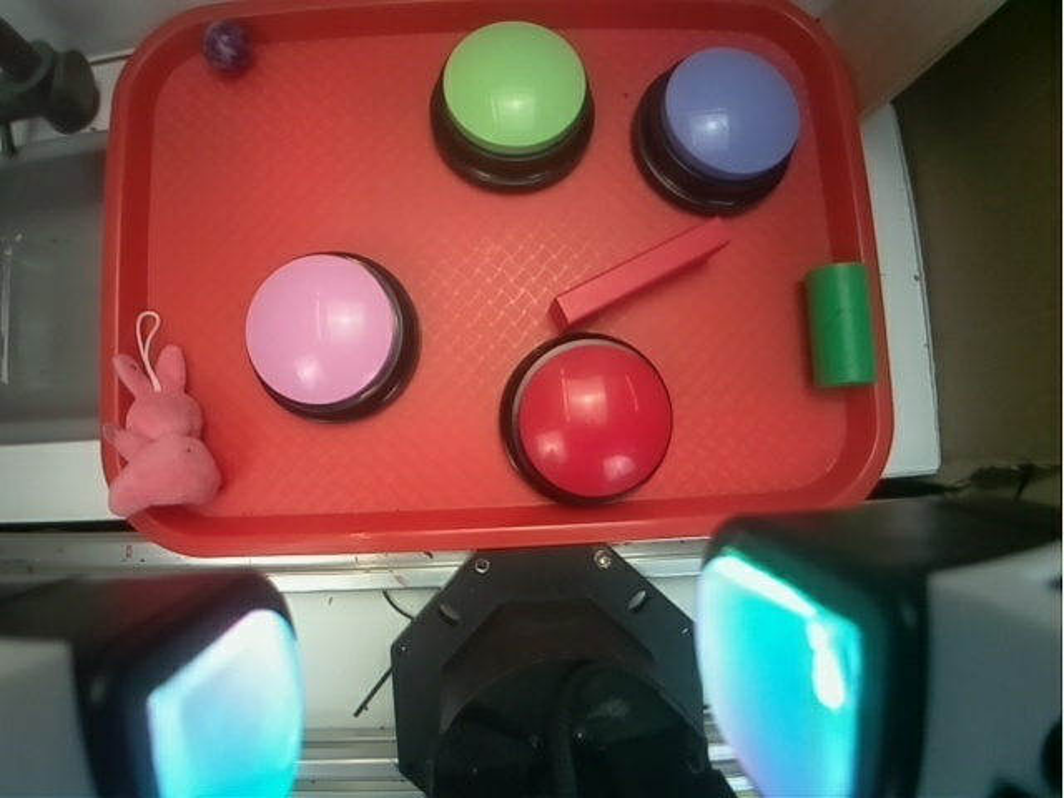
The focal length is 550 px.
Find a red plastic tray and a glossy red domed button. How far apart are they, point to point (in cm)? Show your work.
Red plastic tray: pixel (466, 185), depth ≈ 29.5 cm
Glossy red domed button: pixel (589, 416), depth ≈ 25.4 cm
Difference across the image ≈ 13.8 cm
Depth difference = 29.5 - 25.4 = 4.1 cm
Total distance = √(difference across the image² + depth difference²) = √(13.8² + 4.1²) = 14.4 cm
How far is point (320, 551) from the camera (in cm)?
27.1
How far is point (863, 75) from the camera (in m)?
0.28
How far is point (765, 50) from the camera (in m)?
0.30
